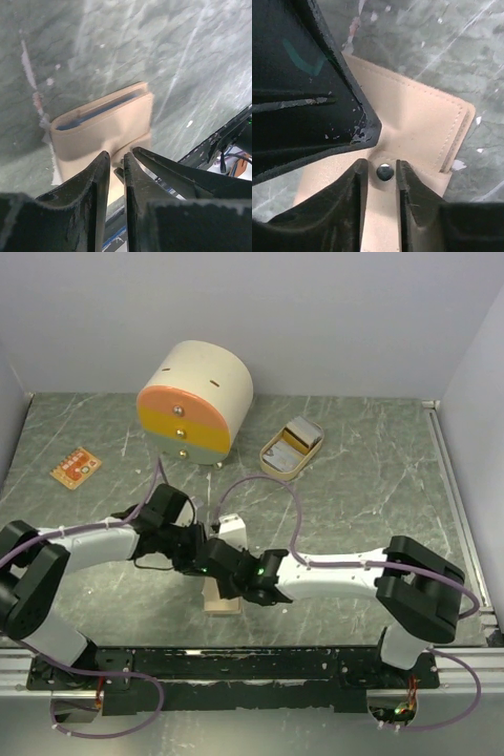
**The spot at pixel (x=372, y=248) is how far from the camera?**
16.8 centimetres.

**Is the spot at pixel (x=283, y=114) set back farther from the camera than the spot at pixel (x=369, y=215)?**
No.

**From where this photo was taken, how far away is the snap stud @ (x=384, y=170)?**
15.8 centimetres.

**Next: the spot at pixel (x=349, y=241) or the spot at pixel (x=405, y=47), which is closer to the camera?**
The spot at pixel (x=349, y=241).

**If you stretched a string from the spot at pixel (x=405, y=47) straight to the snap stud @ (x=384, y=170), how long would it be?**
6.9 centimetres.

